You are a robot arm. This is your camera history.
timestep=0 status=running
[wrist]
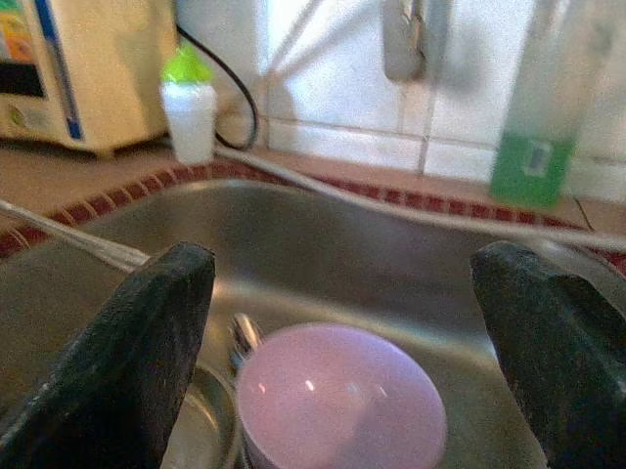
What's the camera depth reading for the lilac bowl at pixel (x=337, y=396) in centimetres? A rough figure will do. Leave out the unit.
31
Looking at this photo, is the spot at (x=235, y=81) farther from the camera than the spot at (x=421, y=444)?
Yes
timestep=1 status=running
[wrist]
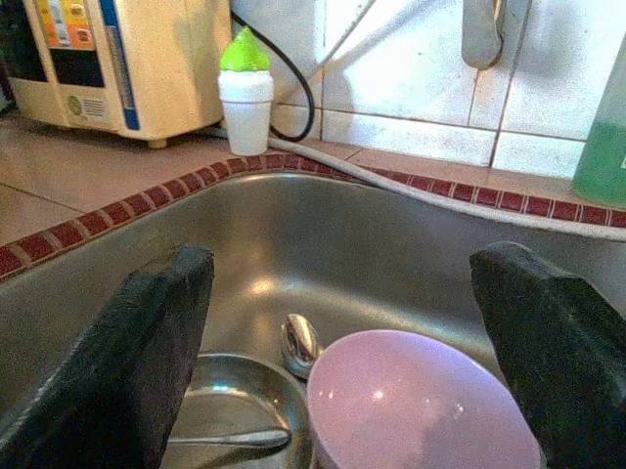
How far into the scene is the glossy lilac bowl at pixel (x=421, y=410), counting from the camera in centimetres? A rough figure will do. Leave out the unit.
28
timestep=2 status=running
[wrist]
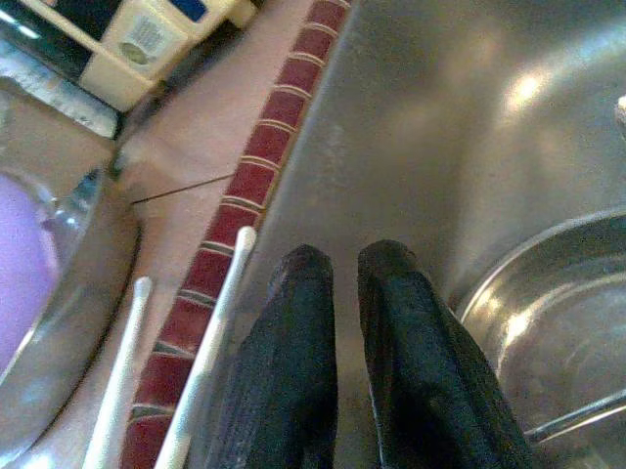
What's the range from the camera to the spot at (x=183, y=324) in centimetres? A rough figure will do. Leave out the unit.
13
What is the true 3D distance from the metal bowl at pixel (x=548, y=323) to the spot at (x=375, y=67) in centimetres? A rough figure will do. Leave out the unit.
15
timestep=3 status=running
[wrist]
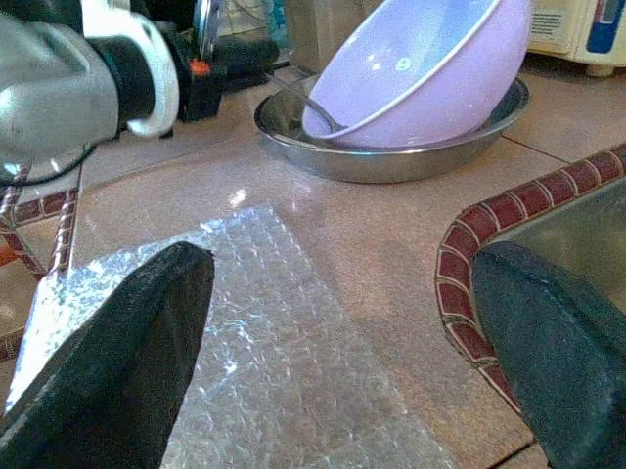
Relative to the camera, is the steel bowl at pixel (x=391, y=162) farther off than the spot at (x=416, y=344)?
Yes
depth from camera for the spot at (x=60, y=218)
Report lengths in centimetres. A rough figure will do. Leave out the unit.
26
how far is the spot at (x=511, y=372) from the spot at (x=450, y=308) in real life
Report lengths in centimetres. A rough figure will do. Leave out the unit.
7
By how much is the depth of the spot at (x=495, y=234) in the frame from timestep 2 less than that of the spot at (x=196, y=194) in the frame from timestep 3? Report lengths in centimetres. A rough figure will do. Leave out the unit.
4
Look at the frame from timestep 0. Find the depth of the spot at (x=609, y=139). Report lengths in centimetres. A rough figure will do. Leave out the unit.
35
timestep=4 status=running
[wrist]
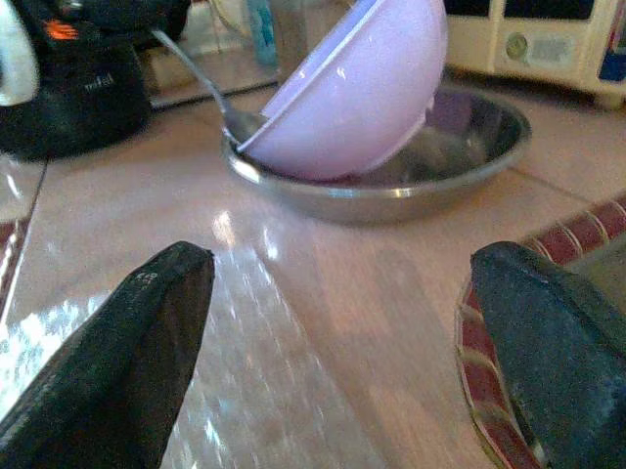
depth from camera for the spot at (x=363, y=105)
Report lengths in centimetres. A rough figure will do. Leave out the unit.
17
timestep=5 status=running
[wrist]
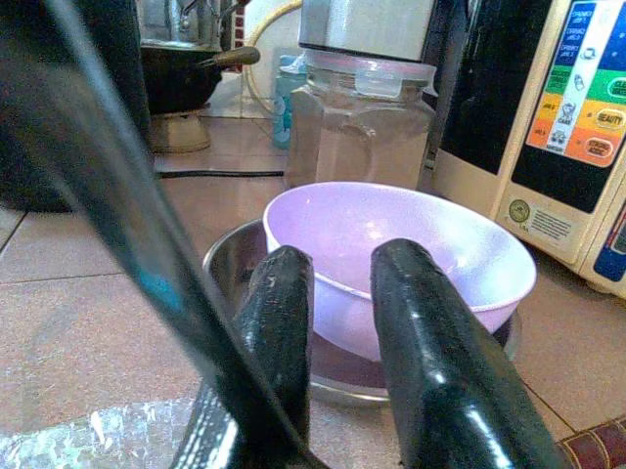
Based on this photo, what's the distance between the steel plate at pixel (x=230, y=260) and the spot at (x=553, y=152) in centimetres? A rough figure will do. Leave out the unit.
25
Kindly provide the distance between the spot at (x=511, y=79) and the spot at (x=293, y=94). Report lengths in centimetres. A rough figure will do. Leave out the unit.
19
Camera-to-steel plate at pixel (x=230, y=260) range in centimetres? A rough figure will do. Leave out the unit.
23
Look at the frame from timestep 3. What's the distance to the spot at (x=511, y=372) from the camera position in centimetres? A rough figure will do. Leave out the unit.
8
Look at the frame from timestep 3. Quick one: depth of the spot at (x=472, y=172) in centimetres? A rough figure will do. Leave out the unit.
23
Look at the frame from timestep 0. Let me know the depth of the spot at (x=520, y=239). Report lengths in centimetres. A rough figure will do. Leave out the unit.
31
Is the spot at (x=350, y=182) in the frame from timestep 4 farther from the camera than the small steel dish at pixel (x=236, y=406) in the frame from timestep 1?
No
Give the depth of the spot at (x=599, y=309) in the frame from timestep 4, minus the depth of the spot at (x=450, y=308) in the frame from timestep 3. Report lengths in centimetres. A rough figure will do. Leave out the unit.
-9
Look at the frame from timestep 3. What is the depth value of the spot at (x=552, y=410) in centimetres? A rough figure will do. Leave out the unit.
7
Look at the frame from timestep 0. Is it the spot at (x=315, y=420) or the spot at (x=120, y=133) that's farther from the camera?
spot at (x=120, y=133)
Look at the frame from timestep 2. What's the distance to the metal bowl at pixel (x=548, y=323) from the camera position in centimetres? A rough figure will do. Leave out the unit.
17
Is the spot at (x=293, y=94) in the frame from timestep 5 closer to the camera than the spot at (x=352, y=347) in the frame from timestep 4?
No
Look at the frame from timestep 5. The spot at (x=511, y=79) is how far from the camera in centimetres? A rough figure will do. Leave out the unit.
32
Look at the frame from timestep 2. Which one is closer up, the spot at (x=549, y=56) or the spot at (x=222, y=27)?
spot at (x=549, y=56)
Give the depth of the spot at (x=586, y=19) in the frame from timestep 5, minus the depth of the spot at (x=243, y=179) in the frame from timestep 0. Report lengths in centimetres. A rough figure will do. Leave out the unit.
-15
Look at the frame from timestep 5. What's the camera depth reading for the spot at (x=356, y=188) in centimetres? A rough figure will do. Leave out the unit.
27
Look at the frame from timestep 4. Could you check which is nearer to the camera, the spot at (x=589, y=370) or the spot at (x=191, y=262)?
spot at (x=589, y=370)
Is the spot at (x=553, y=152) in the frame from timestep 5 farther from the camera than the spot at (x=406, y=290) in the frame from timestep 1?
No
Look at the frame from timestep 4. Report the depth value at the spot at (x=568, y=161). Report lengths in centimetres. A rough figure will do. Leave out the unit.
24
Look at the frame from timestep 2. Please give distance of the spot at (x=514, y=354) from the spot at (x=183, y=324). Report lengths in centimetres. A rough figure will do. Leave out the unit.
14
